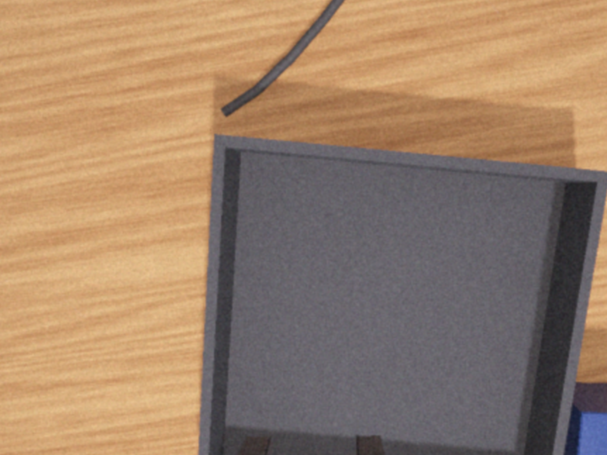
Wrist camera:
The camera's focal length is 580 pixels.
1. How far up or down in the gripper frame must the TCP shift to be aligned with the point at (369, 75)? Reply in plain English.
On the wrist cam picture, the point at (369, 75) is away from where the fingers aim, vertically, by 13 cm up.
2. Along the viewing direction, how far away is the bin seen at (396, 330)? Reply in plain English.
Measured from the camera, the bin seen at (396, 330) is 42 cm away.
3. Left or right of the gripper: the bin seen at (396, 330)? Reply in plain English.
In this image, the bin seen at (396, 330) sits on the gripper's right.
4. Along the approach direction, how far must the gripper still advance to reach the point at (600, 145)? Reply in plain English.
Only counting the approach direction, the point at (600, 145) is forward of the fingertip plane by 25 cm.
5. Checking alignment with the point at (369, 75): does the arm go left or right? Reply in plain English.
The side of the gripper that the point at (369, 75) is on is the right.
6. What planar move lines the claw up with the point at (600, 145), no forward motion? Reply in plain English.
Along its own axes, the gripper should go toward the point at (600, 145) by 18 cm right and 9 cm up.
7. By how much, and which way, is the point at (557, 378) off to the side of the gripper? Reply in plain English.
In the left-right direction, the point at (557, 378) is displaced from the claw by 15 cm right.
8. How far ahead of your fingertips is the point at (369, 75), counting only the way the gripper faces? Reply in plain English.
Moving straight along its axis, the tool tip reaches the level of the point at (369, 75) after 25 cm.
